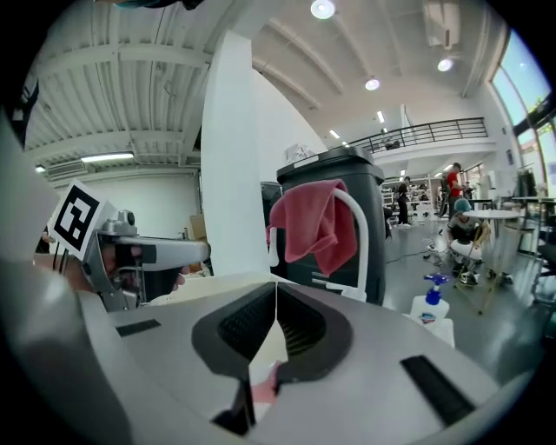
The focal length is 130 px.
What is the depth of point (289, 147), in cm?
212.8
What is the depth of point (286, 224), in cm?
26.7
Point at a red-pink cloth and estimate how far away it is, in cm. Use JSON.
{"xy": [317, 222], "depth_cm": 22.2}
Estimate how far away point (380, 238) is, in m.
0.498
